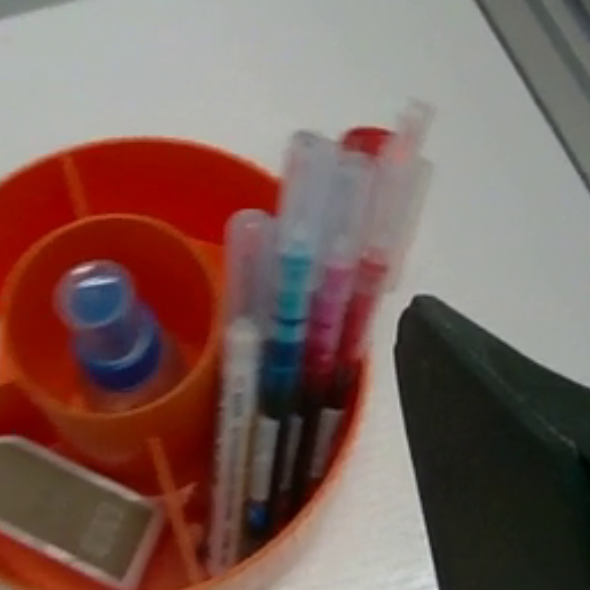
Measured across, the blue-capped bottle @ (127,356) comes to 2.2 centimeters.
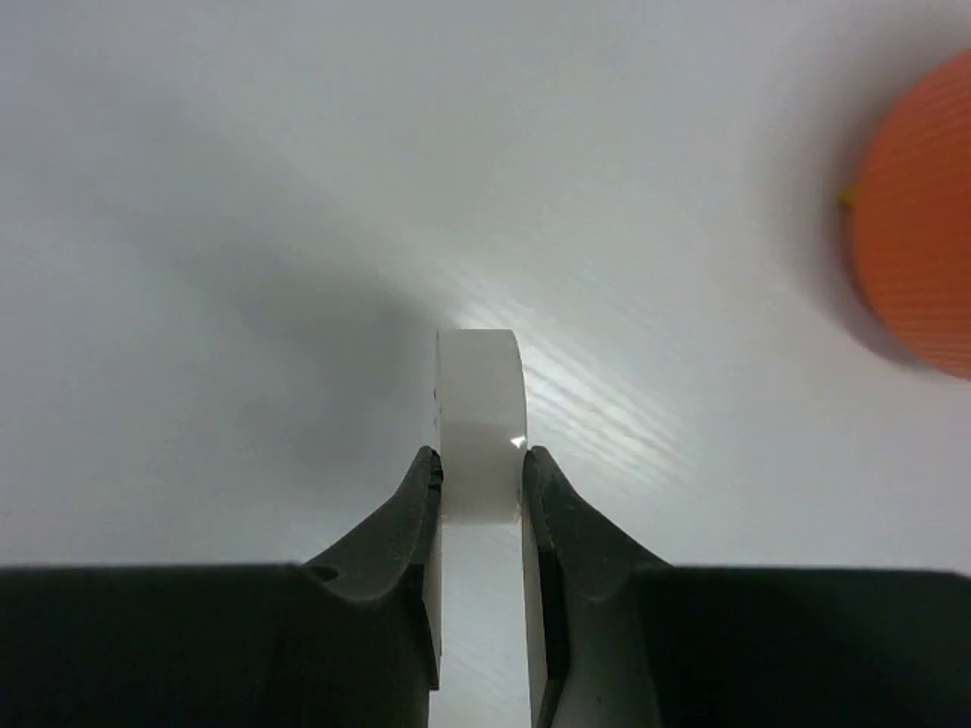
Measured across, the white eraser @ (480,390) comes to 2.0 centimeters.
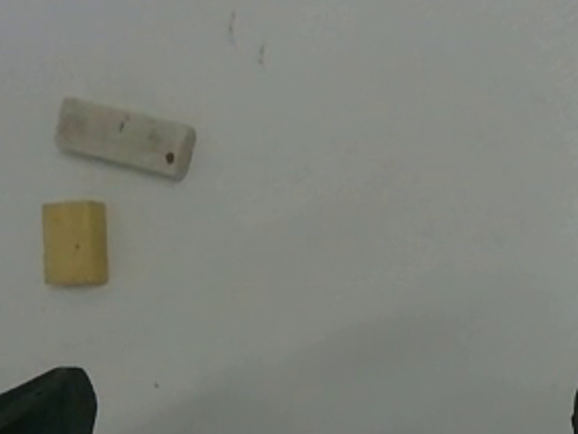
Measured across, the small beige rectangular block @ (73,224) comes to 2.4 centimeters.
